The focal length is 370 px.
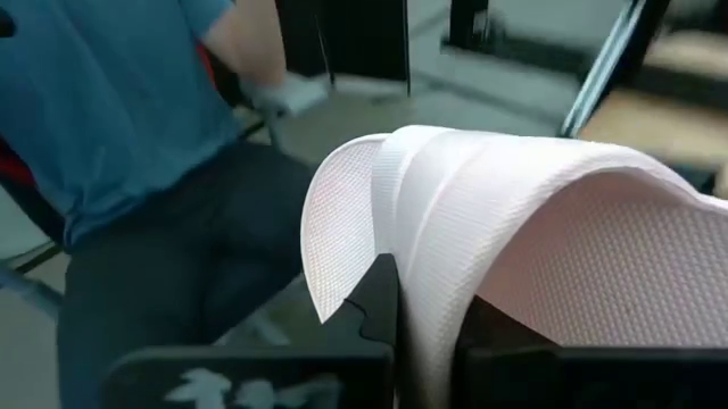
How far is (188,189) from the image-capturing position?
29.21 inches

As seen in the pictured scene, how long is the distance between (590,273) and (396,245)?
0.063 meters

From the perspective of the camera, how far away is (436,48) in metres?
2.478

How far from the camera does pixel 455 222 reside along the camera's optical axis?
0.077 m

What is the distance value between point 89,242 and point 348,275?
76.6cm

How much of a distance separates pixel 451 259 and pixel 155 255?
0.704 metres

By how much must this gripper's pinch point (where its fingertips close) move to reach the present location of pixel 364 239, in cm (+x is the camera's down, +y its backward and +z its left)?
(-0.6, -4.3, 1.1)

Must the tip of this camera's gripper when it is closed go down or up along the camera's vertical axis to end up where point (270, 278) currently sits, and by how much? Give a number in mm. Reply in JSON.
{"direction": "down", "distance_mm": 113}

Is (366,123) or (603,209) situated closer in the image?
(603,209)

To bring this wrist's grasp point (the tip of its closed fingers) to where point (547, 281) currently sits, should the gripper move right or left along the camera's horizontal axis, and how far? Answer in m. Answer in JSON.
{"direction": "right", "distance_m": 0.050}

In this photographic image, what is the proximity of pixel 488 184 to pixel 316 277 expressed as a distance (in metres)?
0.097

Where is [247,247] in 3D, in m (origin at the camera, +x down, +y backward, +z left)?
(0.071, -0.684, 0.217)

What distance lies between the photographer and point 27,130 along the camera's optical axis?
587 mm

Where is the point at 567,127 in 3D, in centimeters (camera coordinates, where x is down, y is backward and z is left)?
(-10.0, -45.6, -24.9)

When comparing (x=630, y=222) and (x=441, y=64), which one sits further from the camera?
(x=441, y=64)

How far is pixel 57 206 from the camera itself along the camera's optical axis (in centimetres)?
68.3

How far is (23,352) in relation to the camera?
4.254 ft

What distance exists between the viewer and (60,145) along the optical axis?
623 mm

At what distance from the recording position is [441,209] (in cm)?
8.3

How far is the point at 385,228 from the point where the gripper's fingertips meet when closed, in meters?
0.019

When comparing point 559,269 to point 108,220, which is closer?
point 559,269

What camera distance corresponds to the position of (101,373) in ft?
1.683

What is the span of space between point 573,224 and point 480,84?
7.180 ft

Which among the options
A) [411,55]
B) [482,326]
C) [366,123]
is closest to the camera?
[482,326]

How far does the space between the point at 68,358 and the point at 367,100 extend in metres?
1.864

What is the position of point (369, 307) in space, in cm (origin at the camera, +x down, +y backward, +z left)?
(1.9, -7.2, -0.1)

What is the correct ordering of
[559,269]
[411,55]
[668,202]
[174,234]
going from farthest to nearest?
[411,55], [174,234], [559,269], [668,202]
